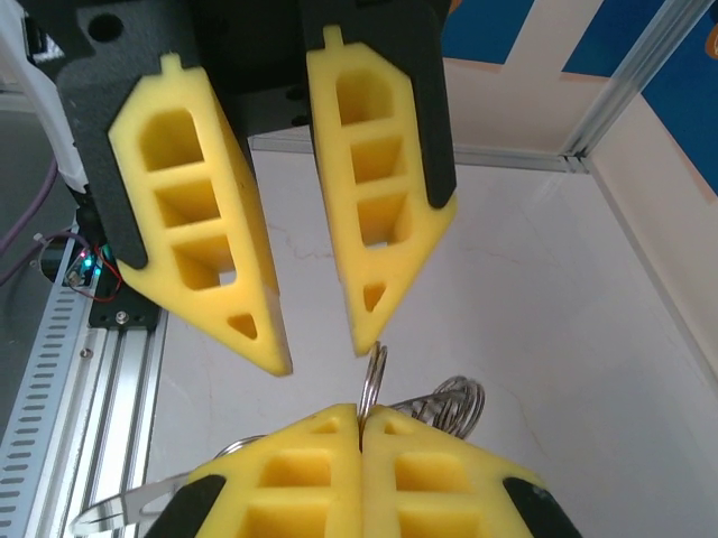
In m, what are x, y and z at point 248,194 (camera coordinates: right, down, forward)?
(-0.025, -0.017, 0.102)

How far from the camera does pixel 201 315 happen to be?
0.284ft

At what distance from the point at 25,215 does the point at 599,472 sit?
0.741 meters

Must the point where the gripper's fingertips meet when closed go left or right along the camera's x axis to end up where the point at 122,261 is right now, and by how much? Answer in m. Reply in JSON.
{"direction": "left", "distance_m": 0.046}

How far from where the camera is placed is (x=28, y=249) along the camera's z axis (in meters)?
0.516

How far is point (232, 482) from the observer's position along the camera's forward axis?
6.2 centimetres

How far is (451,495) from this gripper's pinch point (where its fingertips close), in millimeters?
37

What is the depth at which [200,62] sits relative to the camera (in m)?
0.083

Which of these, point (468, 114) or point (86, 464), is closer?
point (86, 464)

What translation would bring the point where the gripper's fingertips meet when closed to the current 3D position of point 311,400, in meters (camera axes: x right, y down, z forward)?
(-0.051, 0.111, 0.389)

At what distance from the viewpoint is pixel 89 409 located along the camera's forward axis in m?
0.436

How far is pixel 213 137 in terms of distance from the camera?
0.083 m

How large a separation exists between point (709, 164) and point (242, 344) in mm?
791

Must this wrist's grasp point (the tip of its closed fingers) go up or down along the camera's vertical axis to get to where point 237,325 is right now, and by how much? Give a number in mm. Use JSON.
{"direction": "up", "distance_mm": 22}

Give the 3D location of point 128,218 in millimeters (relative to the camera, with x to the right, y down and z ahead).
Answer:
(-43, -10, 82)

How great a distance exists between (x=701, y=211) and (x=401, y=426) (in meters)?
0.771

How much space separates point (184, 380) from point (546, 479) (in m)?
0.409

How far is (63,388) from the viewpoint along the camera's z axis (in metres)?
0.442

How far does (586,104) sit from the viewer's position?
81.6 centimetres

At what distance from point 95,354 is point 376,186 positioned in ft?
1.587

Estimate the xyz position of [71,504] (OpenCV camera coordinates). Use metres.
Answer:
(-0.255, 0.211, 0.390)

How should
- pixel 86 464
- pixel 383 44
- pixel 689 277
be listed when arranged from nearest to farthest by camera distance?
pixel 383 44 → pixel 86 464 → pixel 689 277

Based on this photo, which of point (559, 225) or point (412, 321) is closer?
point (412, 321)

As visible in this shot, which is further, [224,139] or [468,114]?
[468,114]

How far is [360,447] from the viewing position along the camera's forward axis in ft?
0.239

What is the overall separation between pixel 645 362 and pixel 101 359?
679 millimetres

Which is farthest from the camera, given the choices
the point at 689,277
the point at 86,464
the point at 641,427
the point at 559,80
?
the point at 559,80
